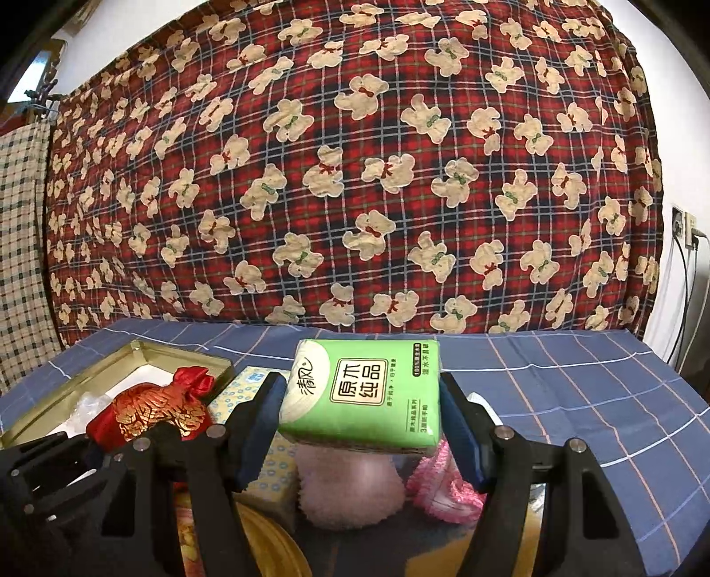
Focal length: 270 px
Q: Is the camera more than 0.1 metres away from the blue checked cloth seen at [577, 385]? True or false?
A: true
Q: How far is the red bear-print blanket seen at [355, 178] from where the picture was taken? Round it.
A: The depth is 0.35 metres.
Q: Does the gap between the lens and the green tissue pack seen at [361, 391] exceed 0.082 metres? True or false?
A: true
